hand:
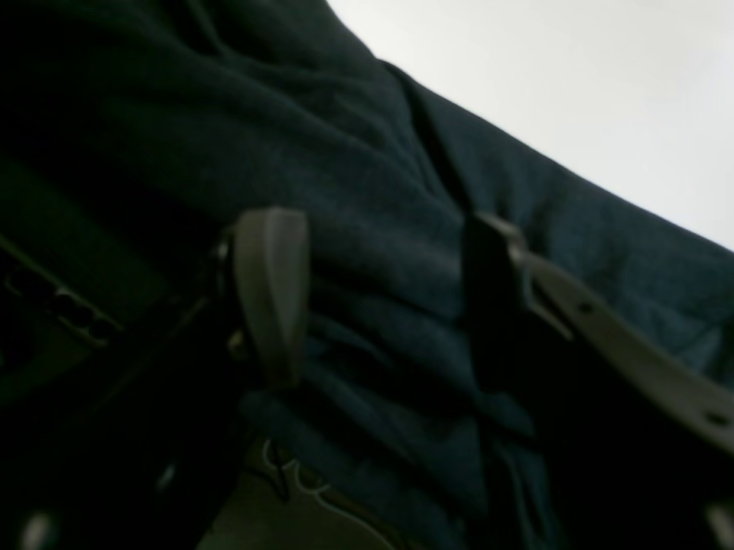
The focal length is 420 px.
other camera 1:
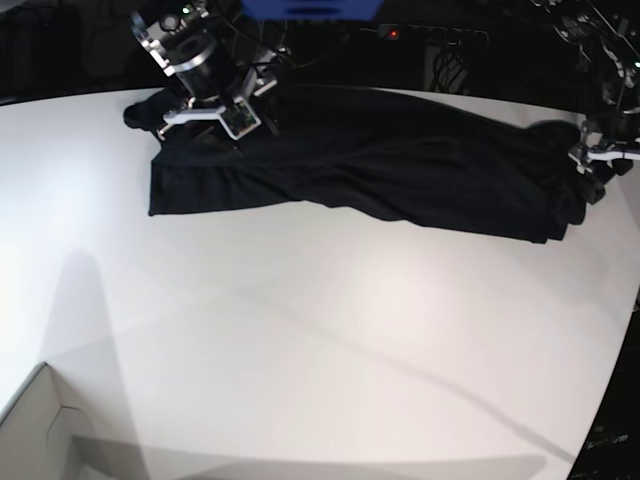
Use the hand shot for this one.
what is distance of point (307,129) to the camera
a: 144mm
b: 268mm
a
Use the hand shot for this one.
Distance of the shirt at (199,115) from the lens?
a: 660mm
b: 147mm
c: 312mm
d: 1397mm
b
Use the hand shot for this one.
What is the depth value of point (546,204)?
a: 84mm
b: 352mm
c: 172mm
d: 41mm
c
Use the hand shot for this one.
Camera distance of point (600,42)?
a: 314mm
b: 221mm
b
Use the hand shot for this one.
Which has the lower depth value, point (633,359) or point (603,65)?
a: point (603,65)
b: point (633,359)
b
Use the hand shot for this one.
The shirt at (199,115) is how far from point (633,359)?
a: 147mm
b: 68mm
a
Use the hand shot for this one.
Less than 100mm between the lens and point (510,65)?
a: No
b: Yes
a
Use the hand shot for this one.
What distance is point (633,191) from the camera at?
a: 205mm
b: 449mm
a
